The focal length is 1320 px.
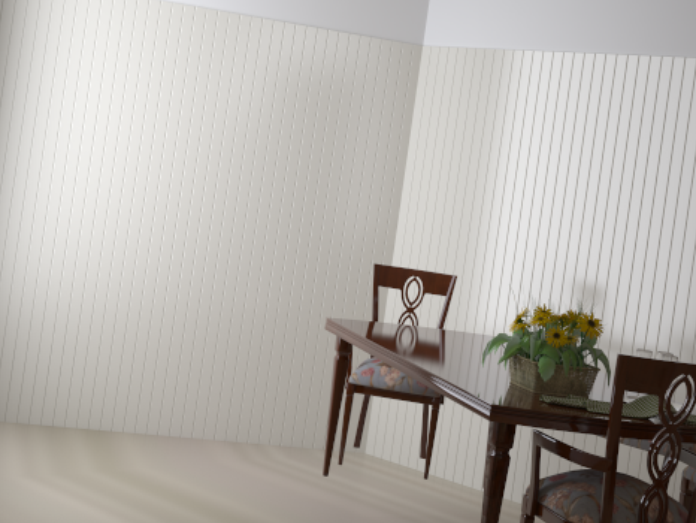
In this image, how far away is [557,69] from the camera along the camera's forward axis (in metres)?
5.72

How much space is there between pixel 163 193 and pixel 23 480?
156cm

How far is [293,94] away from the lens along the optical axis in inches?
239

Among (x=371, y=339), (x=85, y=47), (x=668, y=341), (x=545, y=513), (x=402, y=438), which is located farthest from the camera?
(x=402, y=438)

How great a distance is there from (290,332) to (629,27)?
206 cm

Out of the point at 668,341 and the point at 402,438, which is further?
the point at 402,438

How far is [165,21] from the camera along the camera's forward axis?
19.3 ft

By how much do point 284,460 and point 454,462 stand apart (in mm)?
762

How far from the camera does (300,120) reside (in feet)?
20.0

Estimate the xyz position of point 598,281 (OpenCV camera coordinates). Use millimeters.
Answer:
(1043, 82, 5543)

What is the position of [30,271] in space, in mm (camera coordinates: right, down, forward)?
(-1401, 42, 5818)

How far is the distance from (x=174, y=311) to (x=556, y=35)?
211 cm

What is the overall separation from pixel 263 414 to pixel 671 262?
2018mm

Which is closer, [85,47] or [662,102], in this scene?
[662,102]

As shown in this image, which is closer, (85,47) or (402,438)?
(85,47)

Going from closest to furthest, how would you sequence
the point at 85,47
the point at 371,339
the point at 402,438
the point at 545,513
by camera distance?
the point at 545,513
the point at 371,339
the point at 85,47
the point at 402,438

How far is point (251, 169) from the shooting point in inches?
238

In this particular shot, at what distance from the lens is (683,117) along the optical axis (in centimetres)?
532

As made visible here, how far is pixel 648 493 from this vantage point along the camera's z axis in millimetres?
3189

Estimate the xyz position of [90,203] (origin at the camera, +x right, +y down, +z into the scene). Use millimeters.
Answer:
(-1149, -257, 5863)

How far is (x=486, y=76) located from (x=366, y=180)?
0.74 metres

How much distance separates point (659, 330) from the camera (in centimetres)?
535

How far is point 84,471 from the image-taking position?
5181mm
